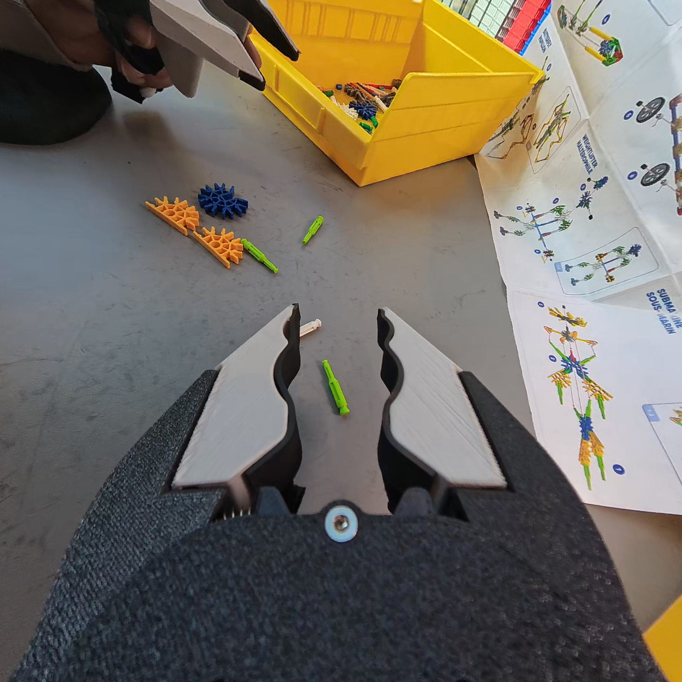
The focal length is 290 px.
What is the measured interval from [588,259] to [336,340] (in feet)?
0.96

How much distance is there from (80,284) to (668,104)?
475mm

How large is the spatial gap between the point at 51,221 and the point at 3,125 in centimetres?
8.8

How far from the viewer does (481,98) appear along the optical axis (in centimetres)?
31.0

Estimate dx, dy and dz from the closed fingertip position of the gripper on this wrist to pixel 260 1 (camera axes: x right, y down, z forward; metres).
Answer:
(-0.052, -0.206, 0.033)

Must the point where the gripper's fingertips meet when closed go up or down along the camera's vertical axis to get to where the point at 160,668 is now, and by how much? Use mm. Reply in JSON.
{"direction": "down", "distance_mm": 57}

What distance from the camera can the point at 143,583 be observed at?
45 mm

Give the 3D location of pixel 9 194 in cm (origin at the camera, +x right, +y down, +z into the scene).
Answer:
(-22.2, -9.8, 19.2)

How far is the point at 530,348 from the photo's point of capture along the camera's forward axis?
0.25 meters

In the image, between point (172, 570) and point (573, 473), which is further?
point (573, 473)

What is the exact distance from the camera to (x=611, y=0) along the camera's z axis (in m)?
0.28

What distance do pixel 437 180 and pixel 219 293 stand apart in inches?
12.28

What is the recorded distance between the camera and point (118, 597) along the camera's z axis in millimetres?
44

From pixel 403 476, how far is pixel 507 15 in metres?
5.32

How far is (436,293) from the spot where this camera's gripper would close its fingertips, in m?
0.14

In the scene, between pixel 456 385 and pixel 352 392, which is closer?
pixel 456 385

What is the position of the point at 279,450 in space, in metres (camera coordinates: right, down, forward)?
(-0.015, 0.027, 0.069)

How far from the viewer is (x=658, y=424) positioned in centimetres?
21.2

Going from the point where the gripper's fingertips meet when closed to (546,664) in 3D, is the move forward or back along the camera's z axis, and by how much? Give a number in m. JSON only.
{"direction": "back", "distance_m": 0.115}

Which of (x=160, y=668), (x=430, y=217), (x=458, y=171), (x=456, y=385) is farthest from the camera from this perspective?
(x=458, y=171)

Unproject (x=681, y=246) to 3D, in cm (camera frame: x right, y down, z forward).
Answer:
(28.4, -7.9, 23.9)

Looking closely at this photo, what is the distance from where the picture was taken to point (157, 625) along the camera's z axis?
41 millimetres

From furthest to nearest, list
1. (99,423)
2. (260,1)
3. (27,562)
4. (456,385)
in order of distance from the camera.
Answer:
(260,1) > (99,423) > (27,562) > (456,385)

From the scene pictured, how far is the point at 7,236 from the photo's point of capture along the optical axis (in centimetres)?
17.7

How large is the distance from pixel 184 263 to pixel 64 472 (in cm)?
13.8

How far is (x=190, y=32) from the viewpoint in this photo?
0.550 ft

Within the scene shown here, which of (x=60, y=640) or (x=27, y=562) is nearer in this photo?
(x=60, y=640)
